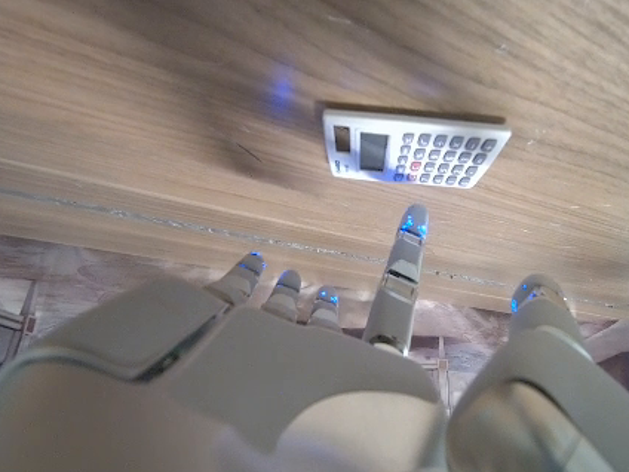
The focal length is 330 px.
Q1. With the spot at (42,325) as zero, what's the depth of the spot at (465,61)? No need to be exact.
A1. -17 in.

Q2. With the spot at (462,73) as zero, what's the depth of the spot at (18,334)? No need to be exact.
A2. 17 in.

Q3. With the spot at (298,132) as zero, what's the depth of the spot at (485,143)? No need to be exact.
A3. -1 in.

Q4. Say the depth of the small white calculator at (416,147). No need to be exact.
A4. 6 in.

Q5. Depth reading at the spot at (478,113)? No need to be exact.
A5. 5 in.

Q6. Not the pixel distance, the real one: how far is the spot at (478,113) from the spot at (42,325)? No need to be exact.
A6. 26 in.

